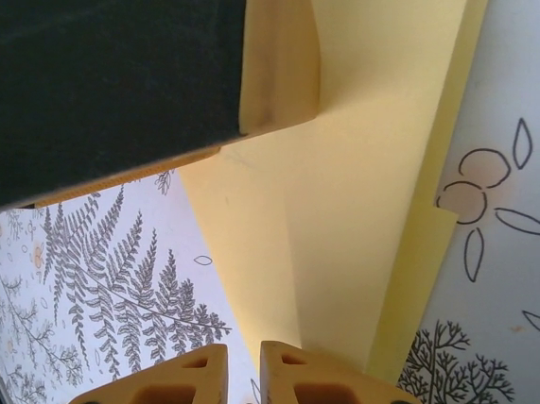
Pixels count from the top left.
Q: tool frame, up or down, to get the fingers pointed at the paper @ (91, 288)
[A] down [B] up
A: A
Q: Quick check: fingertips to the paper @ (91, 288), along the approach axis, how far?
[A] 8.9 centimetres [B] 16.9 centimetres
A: A
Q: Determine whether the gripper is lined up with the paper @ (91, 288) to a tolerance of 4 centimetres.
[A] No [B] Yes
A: A
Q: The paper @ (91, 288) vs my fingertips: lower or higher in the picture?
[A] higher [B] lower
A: A
